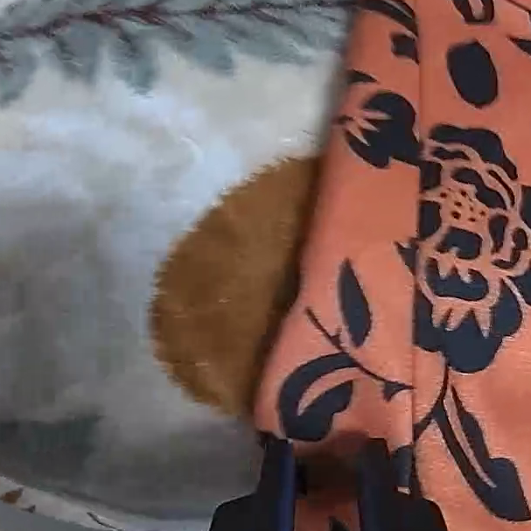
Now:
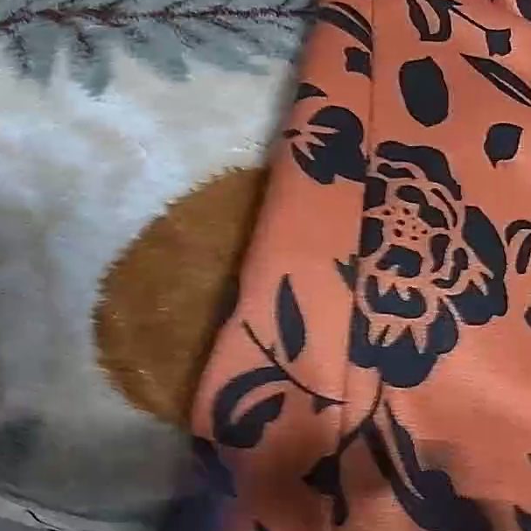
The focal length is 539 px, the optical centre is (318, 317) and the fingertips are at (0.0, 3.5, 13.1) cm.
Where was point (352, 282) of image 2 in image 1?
[414, 266]
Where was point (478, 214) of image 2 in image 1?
out of view
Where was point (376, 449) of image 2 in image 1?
[446, 437]
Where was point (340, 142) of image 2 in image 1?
[393, 126]
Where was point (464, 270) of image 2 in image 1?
[524, 251]
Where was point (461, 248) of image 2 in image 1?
[520, 229]
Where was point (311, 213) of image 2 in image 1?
[369, 198]
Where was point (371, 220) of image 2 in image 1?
[428, 203]
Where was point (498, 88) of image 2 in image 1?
out of view
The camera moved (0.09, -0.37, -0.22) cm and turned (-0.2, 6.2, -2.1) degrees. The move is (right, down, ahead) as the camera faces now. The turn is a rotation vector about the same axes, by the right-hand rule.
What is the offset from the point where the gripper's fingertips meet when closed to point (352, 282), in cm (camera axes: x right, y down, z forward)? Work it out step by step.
Same point in image 1: (414, 266)
Lens distortion: small
Without the rotation = (414, 266) rotated by (0.2, -6.2, 2.1) degrees = (357, 267)
Parallax in y = 267 − 282 = -15 px
Pixels from centre = 267 − 317 = -50 px
Depth = (focal length × move down − pixels from centre × move ahead) ÷ parallax = (539 × (-0.37) − (-50) × (-0.22)) ÷ (-15) = (-199.43 − 11) ÷ (-15) = -210.43 ÷ (-15) = 14.0 cm
Right of the camera = (x − centre x) × depth ÷ focal length = (352 − 318) × 14.0 ÷ 539 = 0.9 cm
Down from the camera = (y − centre y) × depth ÷ focal length = (282 − 317) × 14.0 ÷ 539 = -0.9 cm
From the fingertips = (right, down, depth) − fingertips = (0.9, -0.9, 14.0) − (0.0, 3.5, 13.1) = (0.9, -4.4, 0.9) cm
Between the fingers? no
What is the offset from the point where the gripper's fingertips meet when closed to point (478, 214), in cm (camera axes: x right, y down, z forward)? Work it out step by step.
Same point in image 1: out of view, so can't triangulate
Estimated depth ≈ 15.6 cm
Right of the camera ≈ 4.9 cm
Down from the camera ≈ -3.1 cm
From the fingertips = (right, down, depth) − fingertips = (4.9, -3.1, 15.6) − (0.0, 3.5, 13.1) = (4.9, -6.6, 2.5) cm
Between the fingers? no
